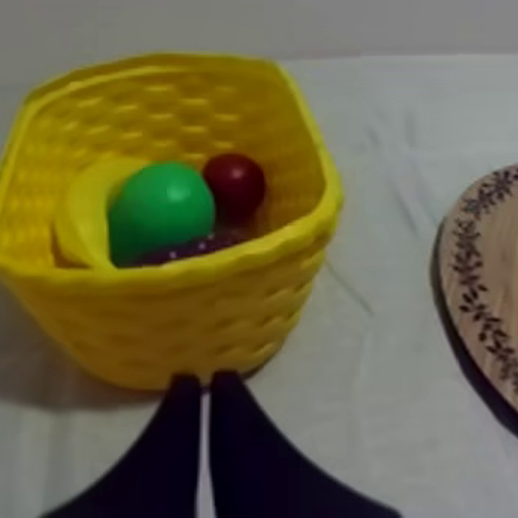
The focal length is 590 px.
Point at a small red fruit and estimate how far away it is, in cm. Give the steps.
Location: (235, 184)
Endpoints: (228, 154), (248, 225)
Apparent size = sqrt((248 - 228)^2 + (225 - 154)^2) = 74 px
True size: about 5.2 cm
Depth = focal length * true size / apparent size = 590 * 5.2 / 74 = 41.5 cm
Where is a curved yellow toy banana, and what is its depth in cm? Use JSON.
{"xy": [79, 214], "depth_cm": 38.5}
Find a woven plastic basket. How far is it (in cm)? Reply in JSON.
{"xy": [167, 312], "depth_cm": 25.2}
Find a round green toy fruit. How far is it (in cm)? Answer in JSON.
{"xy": [161, 209], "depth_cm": 36.3}
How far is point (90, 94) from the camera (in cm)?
41.7
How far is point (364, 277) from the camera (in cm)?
37.2
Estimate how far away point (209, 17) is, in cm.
62.1
